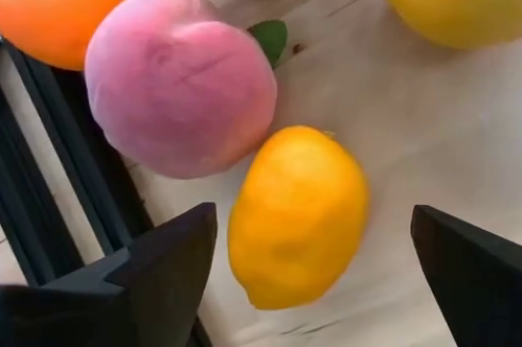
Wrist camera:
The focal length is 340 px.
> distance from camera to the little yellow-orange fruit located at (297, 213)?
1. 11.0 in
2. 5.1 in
2. 5.1 in
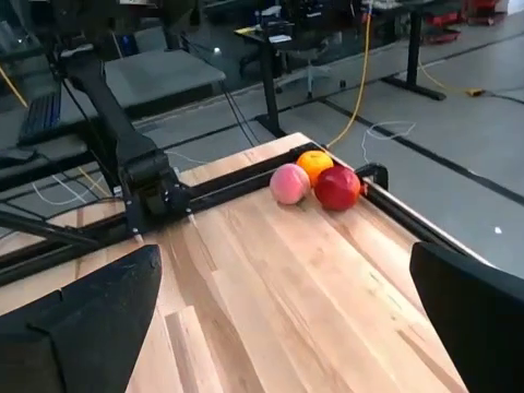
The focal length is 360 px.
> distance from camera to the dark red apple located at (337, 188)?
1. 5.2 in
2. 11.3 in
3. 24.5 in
3. 24.5 in
